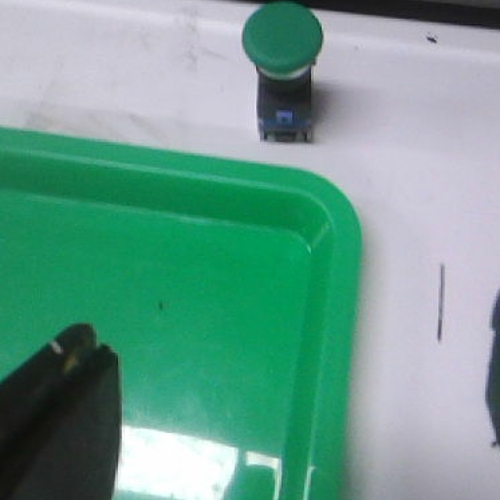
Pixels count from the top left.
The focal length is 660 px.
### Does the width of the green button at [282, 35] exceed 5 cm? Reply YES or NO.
NO.

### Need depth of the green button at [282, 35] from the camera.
30.6 cm.

